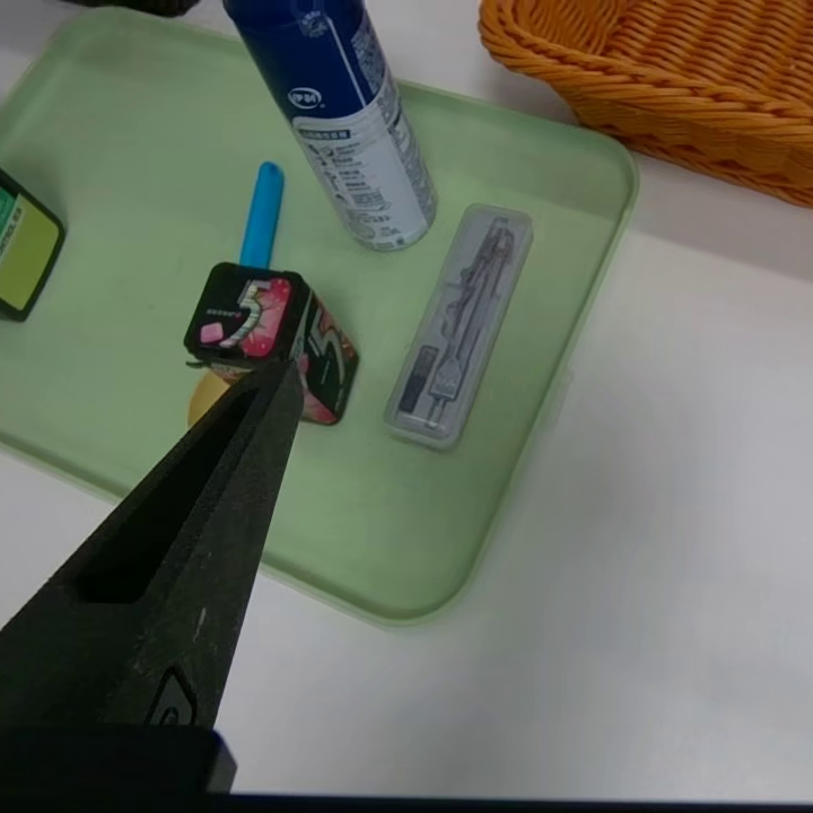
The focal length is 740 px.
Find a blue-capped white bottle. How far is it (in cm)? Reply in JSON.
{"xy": [308, 37], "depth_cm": 25.4}
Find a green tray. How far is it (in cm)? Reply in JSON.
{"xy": [137, 128], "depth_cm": 43.2}
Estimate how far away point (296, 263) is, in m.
0.39
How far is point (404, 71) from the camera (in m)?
0.43
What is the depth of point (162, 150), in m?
0.42
